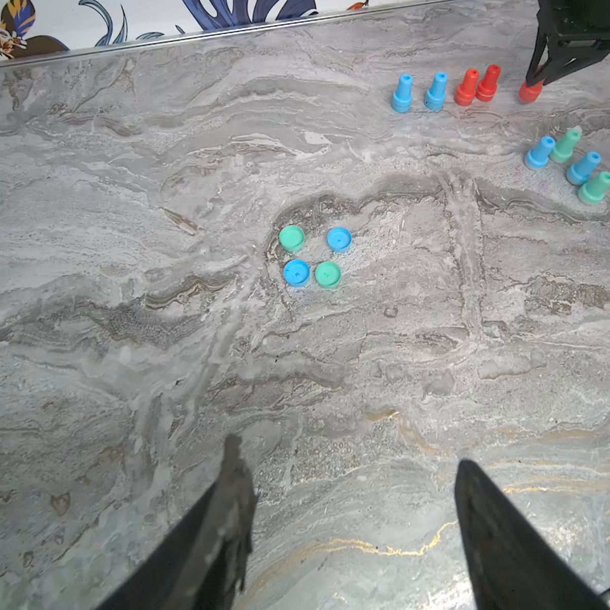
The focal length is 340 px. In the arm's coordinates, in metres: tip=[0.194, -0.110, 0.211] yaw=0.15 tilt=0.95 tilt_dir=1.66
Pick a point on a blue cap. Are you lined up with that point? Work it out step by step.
Blue cap: at (295, 270)
Where the gripper would land if lowered straight down: (334, 478)
Offset right in the picture ≈ -0.043 m
Offset up in the picture ≈ 0.175 m
Picture right, in the arm's axes = (cos(yaw), sin(yaw)) = (cos(0.15), sin(0.15)) = (0.989, 0.149)
Picture up, in the arm's axes = (-sin(yaw), cos(yaw)) = (-0.149, 0.989)
Move = offset right × picture right + offset up × picture up = -0.043 × (0.989, 0.149) + 0.175 × (-0.149, 0.989) = (-0.069, 0.167) m
New position = tip + move = (0.194, -0.110) + (-0.069, 0.167) = (0.125, 0.057) m
Distance to move = √((-0.069)² + 0.167²) = 0.181 m
Lined up (within 0.02 m)? 0.181 ≥ 0.02, so no
